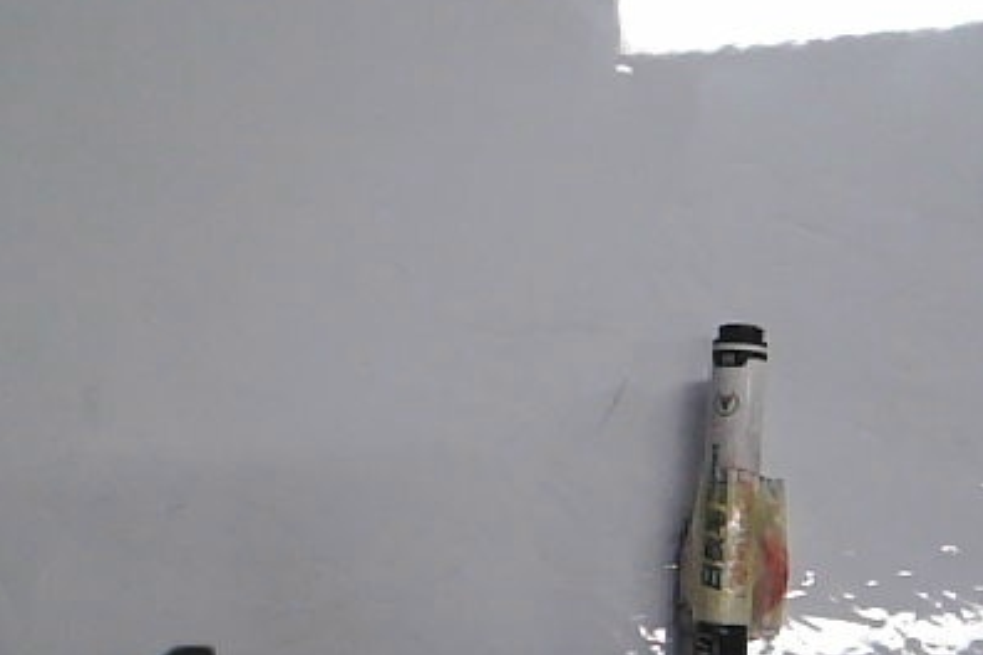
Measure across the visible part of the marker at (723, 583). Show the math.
True span ≈ 1.9 cm
Opposite edges: (684, 581), (754, 586)
Apparent span = √((754 - 684)² + (586 - 581)²) = 70 px
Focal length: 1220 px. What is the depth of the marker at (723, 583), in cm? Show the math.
Distance from the camera = focal length × true span / apparent span = 1220 × 1.9 / 70 = 33.1 cm
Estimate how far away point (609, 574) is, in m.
0.348
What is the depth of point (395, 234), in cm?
36.2
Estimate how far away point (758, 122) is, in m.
0.369
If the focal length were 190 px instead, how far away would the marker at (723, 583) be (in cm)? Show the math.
Distance from the camera = focal length × true span / apparent span = 190 × 1.9 / 70 = 5.2 cm
